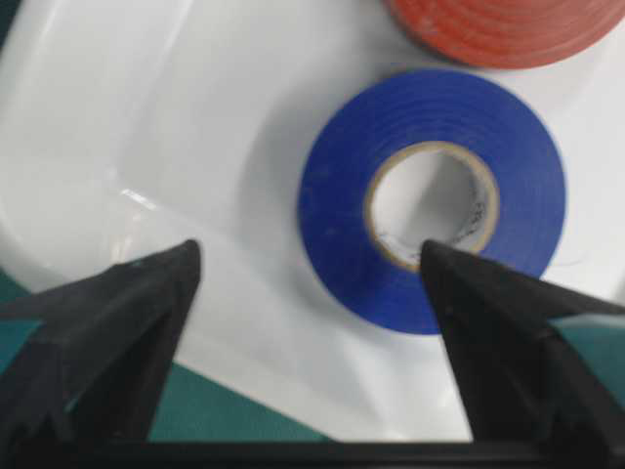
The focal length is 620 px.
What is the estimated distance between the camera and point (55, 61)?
0.506ft

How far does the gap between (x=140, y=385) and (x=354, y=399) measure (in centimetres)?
6.5

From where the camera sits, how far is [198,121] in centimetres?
18.9

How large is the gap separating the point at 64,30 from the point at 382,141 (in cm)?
8.5

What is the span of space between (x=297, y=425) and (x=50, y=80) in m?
0.130

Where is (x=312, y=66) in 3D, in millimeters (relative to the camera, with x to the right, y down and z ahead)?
(3, -49, 186)

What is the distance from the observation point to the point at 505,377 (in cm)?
13.0

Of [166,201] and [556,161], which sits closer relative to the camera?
[556,161]

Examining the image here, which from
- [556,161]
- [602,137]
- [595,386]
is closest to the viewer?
[595,386]

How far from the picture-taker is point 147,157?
191mm

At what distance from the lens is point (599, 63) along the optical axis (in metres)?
0.184

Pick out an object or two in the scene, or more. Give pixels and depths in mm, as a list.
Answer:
- bare case floor (195,127): 189 mm
- blue tape (430,196): 190 mm

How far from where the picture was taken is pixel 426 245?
6.23 inches

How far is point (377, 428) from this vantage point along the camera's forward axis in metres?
0.170

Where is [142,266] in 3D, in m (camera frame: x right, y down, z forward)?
(-0.036, 0.008, 0.138)

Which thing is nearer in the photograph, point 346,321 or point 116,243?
point 116,243

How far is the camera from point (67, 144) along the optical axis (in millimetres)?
171
